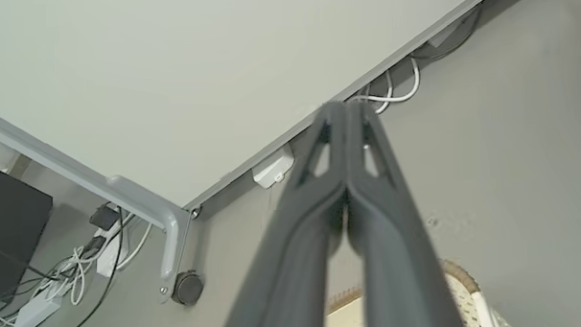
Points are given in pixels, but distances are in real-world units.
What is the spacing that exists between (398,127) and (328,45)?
0.609 ft

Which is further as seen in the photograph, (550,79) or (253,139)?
(253,139)

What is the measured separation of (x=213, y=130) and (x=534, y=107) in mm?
567

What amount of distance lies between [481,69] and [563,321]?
15.78 inches

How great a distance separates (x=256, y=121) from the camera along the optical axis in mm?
894

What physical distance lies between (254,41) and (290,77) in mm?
93

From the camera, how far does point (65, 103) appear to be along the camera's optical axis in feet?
2.820

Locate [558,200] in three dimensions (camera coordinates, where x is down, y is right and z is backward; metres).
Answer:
(0.047, 0.315, -0.529)

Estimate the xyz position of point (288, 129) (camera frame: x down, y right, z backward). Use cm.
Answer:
(-6.5, -0.5, -91.0)

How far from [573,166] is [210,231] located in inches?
30.18

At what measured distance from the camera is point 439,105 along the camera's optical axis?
751 mm

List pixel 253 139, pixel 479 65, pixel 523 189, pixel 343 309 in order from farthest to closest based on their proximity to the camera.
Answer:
1. pixel 253 139
2. pixel 479 65
3. pixel 523 189
4. pixel 343 309

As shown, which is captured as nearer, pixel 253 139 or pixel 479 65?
pixel 479 65

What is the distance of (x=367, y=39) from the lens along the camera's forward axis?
765 millimetres

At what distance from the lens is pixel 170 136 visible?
92.0 centimetres

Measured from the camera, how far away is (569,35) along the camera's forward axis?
62.1 cm

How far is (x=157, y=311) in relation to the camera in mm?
1082

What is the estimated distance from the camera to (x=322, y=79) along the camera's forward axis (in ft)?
2.704

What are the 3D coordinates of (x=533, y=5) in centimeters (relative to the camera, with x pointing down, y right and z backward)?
(-25.6, 39.7, -69.9)

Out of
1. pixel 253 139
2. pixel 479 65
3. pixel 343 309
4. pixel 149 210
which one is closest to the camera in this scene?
pixel 343 309

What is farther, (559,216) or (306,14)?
(306,14)

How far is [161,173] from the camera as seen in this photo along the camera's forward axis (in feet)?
3.248

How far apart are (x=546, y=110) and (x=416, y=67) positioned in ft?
0.938
